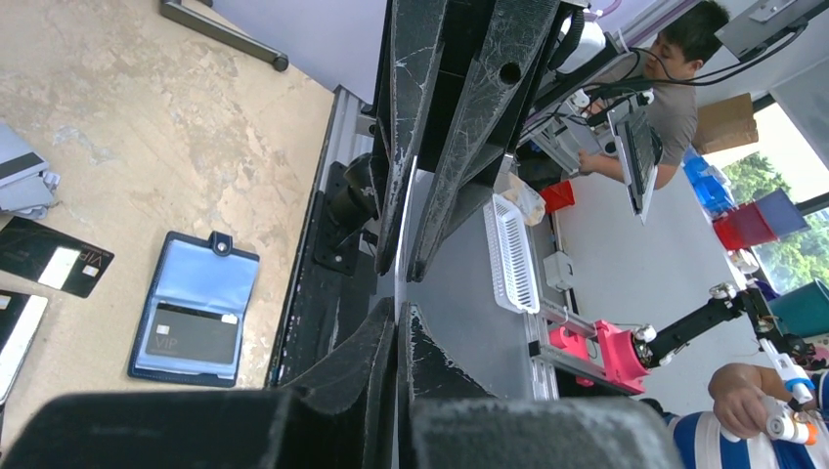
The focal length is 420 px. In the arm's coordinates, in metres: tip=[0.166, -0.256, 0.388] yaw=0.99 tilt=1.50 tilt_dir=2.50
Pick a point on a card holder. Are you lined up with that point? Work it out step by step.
Card holder: at (188, 336)
Going straight down, the gripper lands at: (145, 452)
Offset right in the image ≈ -0.001 m
Offset up in the image ≈ 0.108 m
Image right, in the arm's axes = (cos(yaw), sin(yaw)) = (cos(0.99), sin(0.99)) = (0.549, 0.836)
Image up, in the arm's axes = (-sin(yaw), cos(yaw)) = (-0.836, 0.549)
Move = offset right * image right + offset up * image up = -0.001 * (0.549, 0.836) + 0.108 * (-0.836, 0.549) = (-0.091, 0.058) m
Goal = tip + move = (0.166, -0.256) + (-0.091, 0.058) = (0.075, -0.198) m
Distance to move = sqrt((-0.091)^2 + 0.058^2) = 0.108 m
Lined up (within 0.02 m)? 0.108 >= 0.02, so no
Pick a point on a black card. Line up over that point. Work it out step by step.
Black card: at (44, 256)
Going straight down, the gripper lands at: (145, 452)
Offset right in the image ≈ -0.142 m
Offset up in the image ≈ 0.151 m
Image right, in the arm's axes = (cos(yaw), sin(yaw)) = (cos(0.99), sin(0.99)) = (0.549, 0.836)
Image up, in the arm's axes = (-sin(yaw), cos(yaw)) = (-0.836, 0.549)
Move = offset right * image right + offset up * image up = -0.142 * (0.549, 0.836) + 0.151 * (-0.836, 0.549) = (-0.204, -0.036) m
Goal = tip + move = (0.166, -0.256) + (-0.204, -0.036) = (-0.038, -0.292) m
Distance to move = sqrt((-0.204)^2 + (-0.036)^2) = 0.207 m
Lined up before moving (within 0.02 m)? 0.207 >= 0.02, so no
